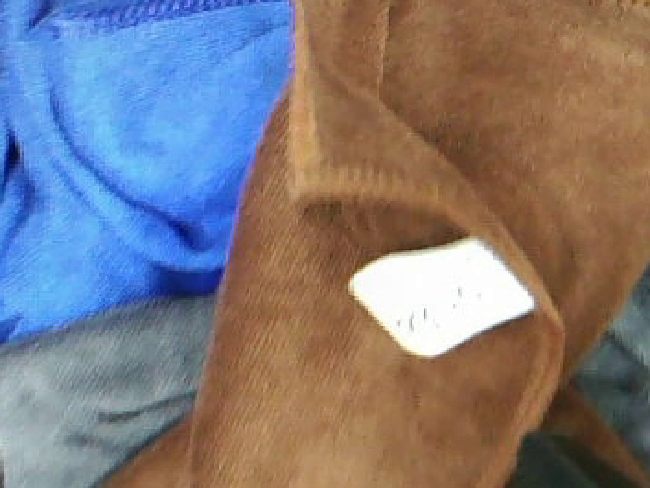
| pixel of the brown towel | (442, 120) |
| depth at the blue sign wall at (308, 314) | No blue sign wall visible. |
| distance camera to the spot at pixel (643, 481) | 240 mm. |
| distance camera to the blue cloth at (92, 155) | 235 mm. |
